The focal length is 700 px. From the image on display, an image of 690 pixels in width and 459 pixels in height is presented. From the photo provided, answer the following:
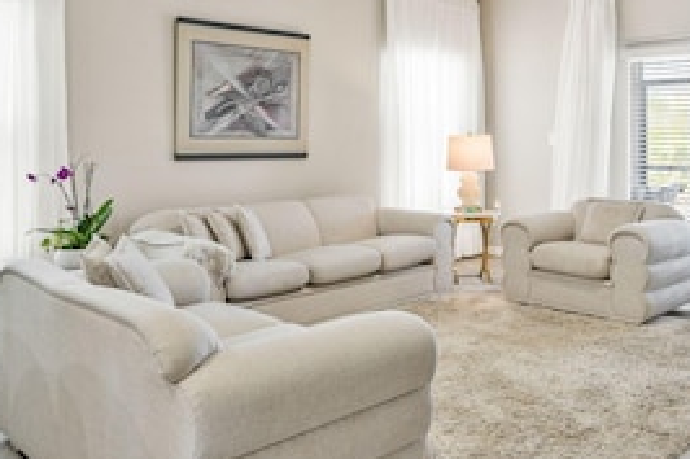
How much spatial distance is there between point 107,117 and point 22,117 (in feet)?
1.84

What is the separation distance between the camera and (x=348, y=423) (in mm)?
2185

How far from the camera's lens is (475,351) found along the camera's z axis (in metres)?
4.18

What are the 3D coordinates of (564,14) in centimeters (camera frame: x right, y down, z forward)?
(215, -212, 649)

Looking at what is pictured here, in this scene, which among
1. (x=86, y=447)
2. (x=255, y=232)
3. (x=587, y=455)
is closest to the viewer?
(x=86, y=447)

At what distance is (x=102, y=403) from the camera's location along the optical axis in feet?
7.42

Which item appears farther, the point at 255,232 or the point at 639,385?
the point at 255,232

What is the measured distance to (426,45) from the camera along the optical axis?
660 centimetres

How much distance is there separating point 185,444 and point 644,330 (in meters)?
3.50

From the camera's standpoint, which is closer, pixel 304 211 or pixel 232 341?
pixel 232 341

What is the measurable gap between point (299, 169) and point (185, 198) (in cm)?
106

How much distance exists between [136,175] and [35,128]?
29.5 inches

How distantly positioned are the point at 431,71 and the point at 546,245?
232cm

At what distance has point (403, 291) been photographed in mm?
5328

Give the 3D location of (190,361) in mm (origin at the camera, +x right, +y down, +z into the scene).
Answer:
(-389, 326, 1914)

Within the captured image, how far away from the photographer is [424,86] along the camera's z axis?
6.64m

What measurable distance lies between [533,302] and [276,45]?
280 cm

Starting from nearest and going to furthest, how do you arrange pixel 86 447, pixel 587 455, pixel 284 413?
1. pixel 284 413
2. pixel 86 447
3. pixel 587 455

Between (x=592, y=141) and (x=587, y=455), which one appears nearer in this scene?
(x=587, y=455)

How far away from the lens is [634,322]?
182 inches

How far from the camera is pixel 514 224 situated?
17.5 feet

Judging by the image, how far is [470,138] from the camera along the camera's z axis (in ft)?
20.3

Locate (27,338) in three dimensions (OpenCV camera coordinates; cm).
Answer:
(-114, 37, 273)
